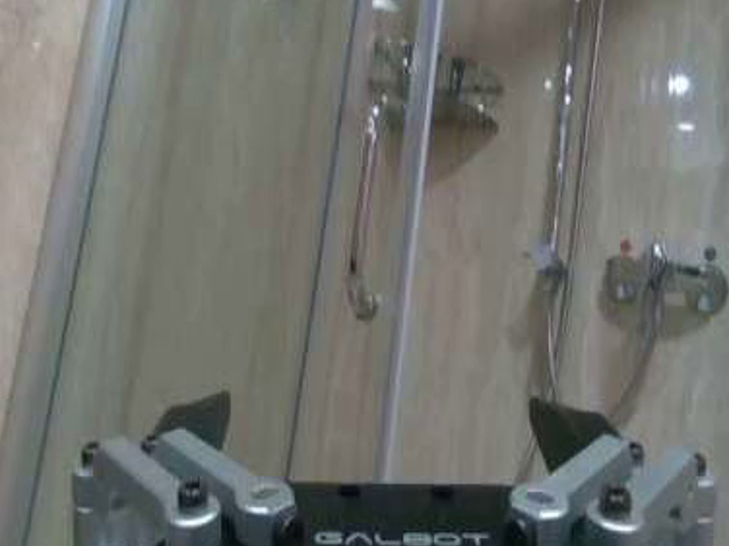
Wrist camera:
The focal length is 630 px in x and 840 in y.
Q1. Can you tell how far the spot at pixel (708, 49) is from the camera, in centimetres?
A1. Approximately 107.1 centimetres.

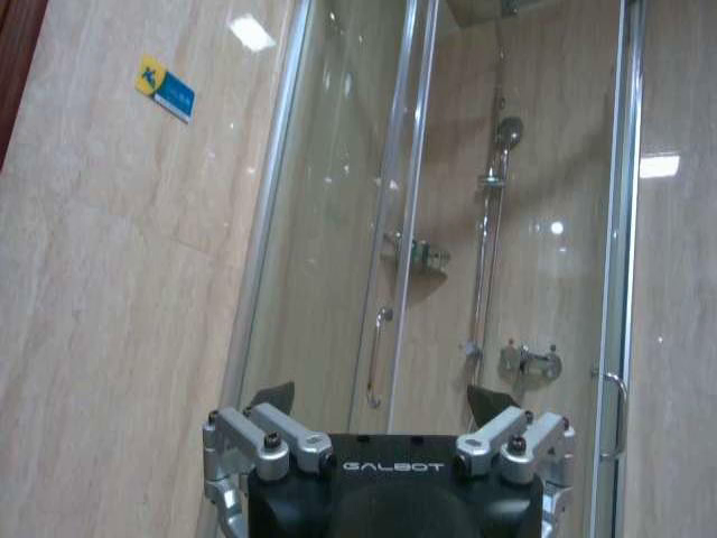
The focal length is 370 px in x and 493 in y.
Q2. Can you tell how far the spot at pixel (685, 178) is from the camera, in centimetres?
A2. Approximately 105.8 centimetres.

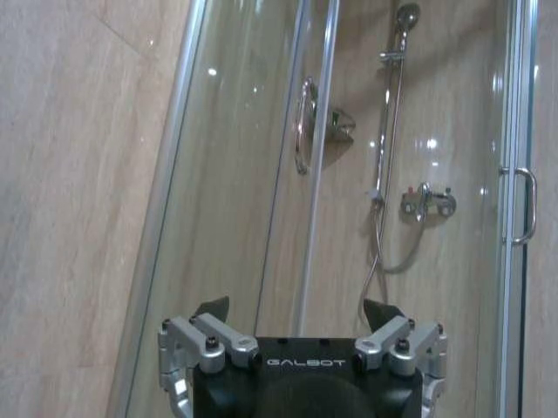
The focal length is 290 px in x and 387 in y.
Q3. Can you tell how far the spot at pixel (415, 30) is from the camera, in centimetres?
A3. Approximately 119.6 centimetres.

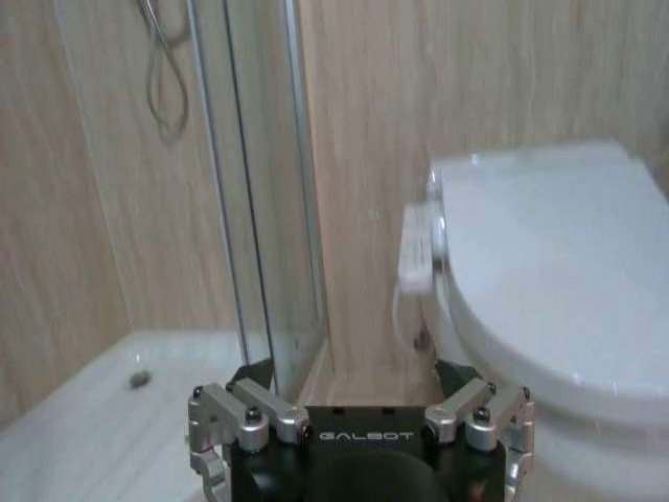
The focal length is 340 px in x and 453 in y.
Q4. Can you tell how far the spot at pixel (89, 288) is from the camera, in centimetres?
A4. Approximately 113.8 centimetres.

